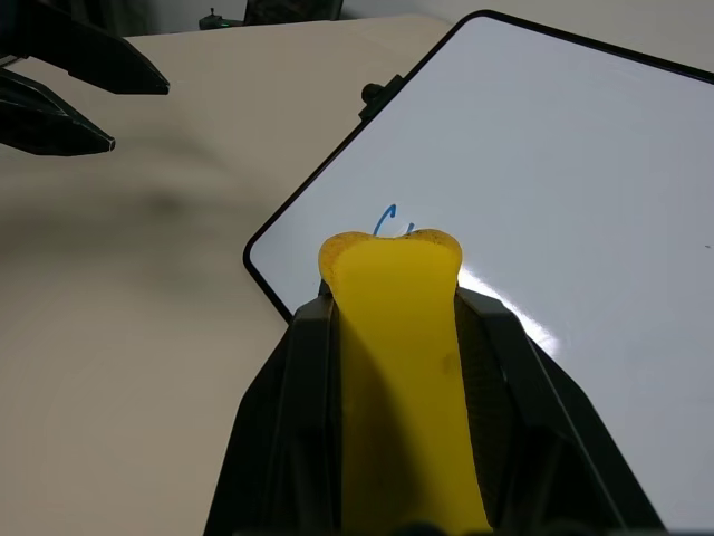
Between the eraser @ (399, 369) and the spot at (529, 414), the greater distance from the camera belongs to the eraser @ (399, 369).
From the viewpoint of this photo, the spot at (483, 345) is 78 millimetres away.
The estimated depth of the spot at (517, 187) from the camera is 196 millimetres.
